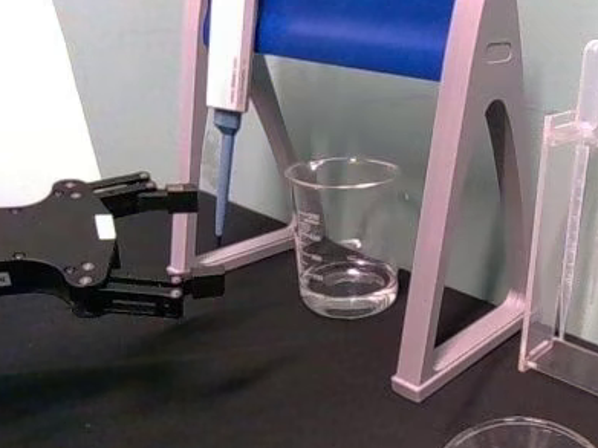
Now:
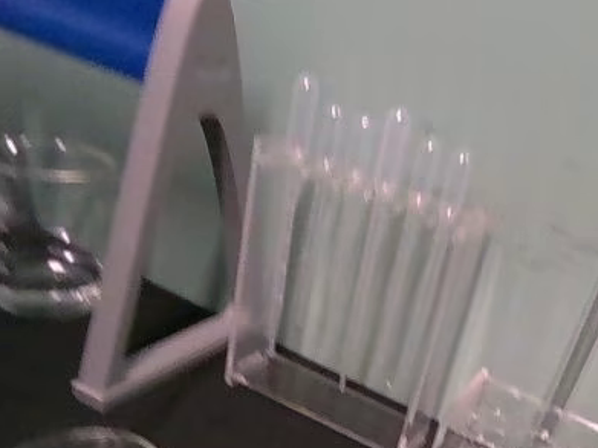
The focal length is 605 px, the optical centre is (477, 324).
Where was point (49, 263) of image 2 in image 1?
[349, 271]
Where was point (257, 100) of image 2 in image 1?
[527, 81]
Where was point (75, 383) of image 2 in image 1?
[394, 376]
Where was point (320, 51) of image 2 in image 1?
[595, 14]
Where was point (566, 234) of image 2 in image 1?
out of view
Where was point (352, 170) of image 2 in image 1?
out of view
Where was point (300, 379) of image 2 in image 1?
[592, 364]
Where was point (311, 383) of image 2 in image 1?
out of view
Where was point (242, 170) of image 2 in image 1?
[523, 154]
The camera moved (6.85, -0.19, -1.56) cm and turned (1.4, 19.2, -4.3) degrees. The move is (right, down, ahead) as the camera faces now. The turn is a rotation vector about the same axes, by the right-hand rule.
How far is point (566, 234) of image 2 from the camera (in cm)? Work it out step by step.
Match in image 1: out of view, so can't triangulate
Depth ≈ 40.5 cm
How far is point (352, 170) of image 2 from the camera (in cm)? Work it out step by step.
Match in image 1: out of view, so can't triangulate
Depth ≈ 38.9 cm
